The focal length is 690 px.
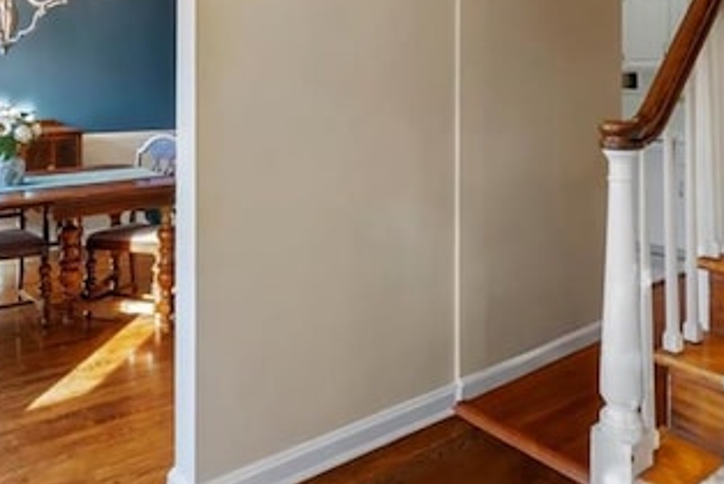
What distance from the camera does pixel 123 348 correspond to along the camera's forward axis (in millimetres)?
3496

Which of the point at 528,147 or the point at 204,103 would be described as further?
the point at 528,147

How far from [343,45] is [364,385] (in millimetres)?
1217

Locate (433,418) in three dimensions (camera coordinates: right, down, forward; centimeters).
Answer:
(27, 67, 282)

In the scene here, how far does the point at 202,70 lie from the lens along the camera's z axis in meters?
1.97

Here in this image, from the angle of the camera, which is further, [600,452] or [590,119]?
[590,119]

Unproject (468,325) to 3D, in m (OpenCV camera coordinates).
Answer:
(0.43, 0.33, 2.92)

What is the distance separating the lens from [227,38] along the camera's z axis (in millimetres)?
1997

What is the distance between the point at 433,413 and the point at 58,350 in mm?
1896

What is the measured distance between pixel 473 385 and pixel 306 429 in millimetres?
837

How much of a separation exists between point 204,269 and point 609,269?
112cm

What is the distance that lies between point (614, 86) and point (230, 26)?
2162mm

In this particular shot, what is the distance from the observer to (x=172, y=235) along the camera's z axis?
3.77 metres

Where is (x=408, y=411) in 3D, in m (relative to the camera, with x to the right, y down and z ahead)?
(0.17, 0.63, 2.73)

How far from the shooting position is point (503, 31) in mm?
2805

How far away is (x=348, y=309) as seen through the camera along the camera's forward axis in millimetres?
2484

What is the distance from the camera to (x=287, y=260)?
2.27 metres

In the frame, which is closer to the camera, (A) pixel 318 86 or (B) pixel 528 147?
(A) pixel 318 86

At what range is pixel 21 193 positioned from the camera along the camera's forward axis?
3.43 metres

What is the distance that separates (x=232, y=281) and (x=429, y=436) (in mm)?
1054

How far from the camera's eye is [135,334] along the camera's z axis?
3.69 meters

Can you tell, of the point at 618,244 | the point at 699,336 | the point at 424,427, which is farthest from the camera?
the point at 424,427

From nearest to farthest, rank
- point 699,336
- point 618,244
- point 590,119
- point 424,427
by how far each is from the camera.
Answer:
1. point 618,244
2. point 699,336
3. point 424,427
4. point 590,119
